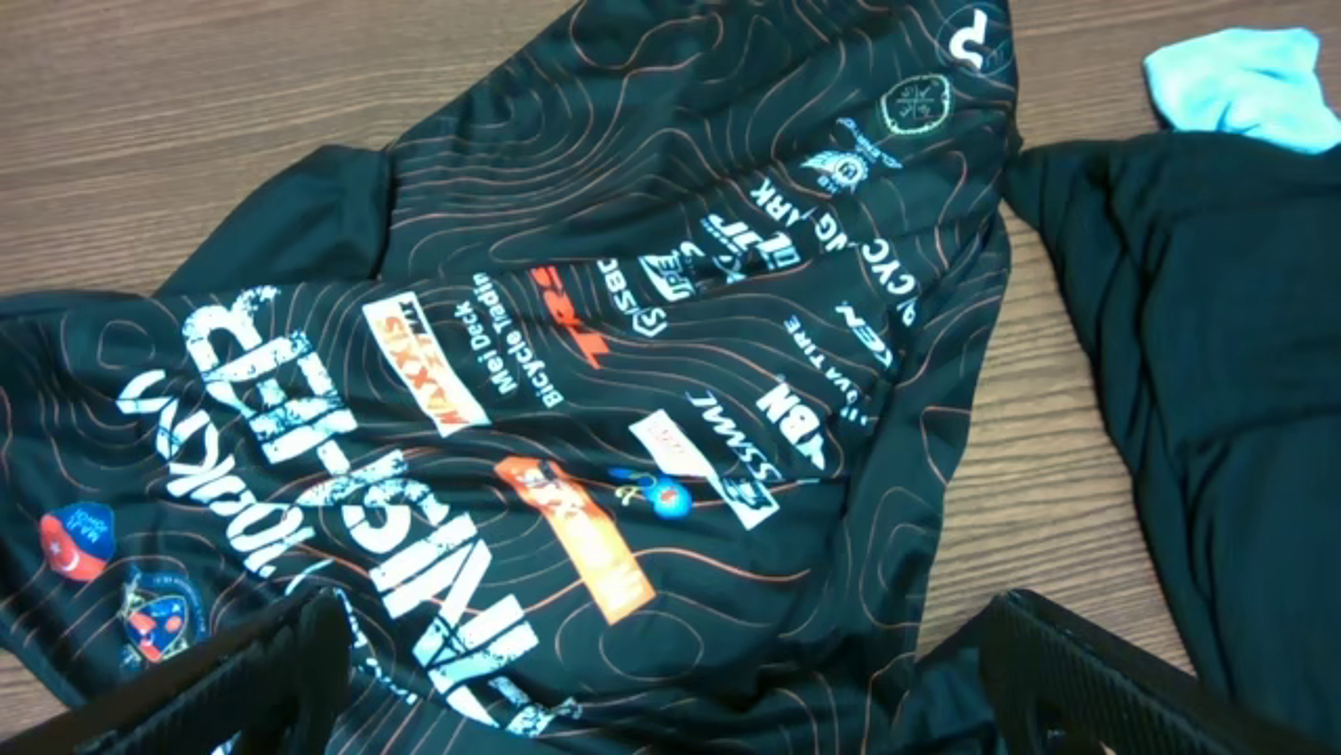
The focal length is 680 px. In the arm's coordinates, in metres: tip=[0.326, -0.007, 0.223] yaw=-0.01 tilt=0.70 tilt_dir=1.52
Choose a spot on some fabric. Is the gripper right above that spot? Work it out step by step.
Fabric: pixel (1184, 219)
Going straight down, the gripper lands at: (646, 583)
Offset right in the picture ~ 0.259 m
Offset up in the picture ~ 0.173 m
Picture right, in the arm's axes = (cos(yaw), sin(yaw)) = (cos(-0.01), sin(-0.01)) = (1.000, -0.010)
Picture up, in the arm's axes = (-sin(yaw), cos(yaw)) = (0.010, 1.000)
Move = offset right * picture right + offset up * picture up = 0.259 * (1.000, -0.010) + 0.173 * (0.010, 1.000) = (0.261, 0.170) m
Target = tip + move = (0.326, -0.007) + (0.261, 0.170) = (0.587, 0.163) m
Distance to move = sqrt(0.261**2 + 0.170**2) = 0.311 m
Lined up (within 0.02 m)? 0.311 >= 0.02, so no
